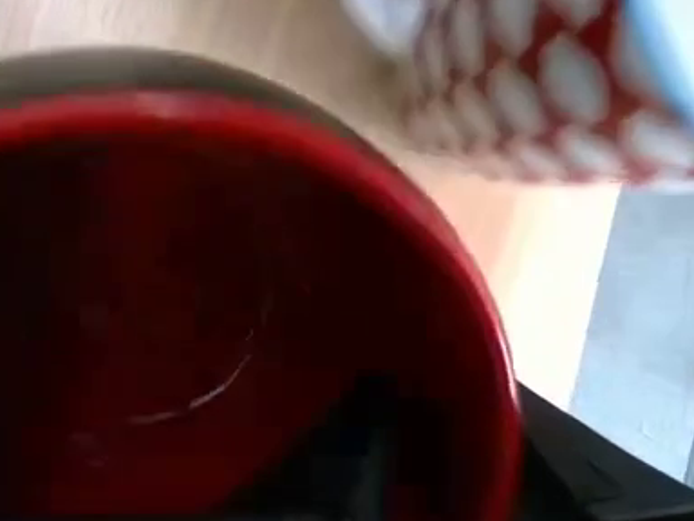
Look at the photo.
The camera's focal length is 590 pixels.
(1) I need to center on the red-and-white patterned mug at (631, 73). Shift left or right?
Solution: Easy: right.
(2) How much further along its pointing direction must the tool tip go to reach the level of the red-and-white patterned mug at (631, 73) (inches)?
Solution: Around 0.2 inches to go.
